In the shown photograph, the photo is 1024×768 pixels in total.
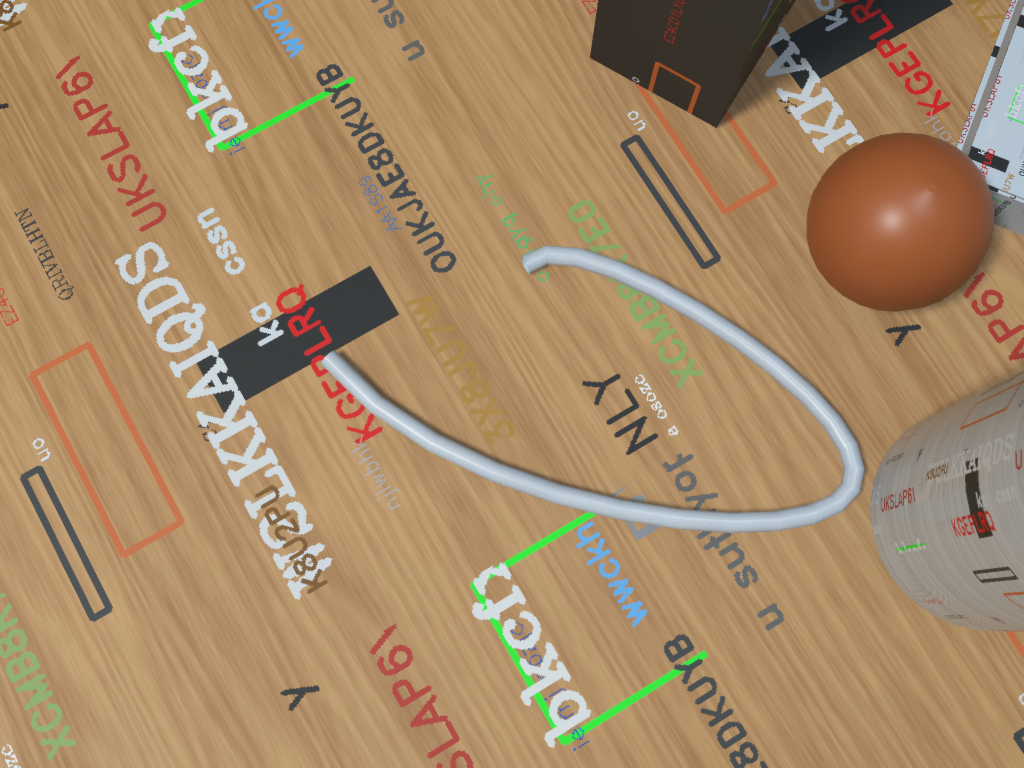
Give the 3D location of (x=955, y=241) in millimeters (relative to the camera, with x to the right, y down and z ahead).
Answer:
(132, -42, 319)

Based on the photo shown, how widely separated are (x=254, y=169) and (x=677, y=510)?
188 mm

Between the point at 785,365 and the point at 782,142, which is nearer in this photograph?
the point at 785,365

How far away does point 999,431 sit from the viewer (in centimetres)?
25.9

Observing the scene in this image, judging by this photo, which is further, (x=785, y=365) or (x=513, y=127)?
(x=513, y=127)

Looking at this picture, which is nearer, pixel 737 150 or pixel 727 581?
pixel 727 581

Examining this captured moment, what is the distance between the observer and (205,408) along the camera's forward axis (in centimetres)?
35.9

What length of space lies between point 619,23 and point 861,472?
6.63 inches

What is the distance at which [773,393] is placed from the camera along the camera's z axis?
0.361 metres

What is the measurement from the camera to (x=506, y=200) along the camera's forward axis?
37.6 centimetres

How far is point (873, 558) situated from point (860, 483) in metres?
0.025

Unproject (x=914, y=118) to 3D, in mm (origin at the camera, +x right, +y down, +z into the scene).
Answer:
(144, -95, 384)

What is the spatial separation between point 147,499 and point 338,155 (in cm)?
13.5

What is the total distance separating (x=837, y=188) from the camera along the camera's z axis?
1.086 feet

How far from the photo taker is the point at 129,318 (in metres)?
0.366

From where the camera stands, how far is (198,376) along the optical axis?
36.1 centimetres

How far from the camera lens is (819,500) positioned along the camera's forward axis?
0.348m

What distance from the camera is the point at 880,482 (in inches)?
13.42

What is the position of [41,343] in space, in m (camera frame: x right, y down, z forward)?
(-0.160, -0.014, 0.364)

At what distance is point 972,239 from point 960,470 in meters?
0.082

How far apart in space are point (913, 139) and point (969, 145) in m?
0.057
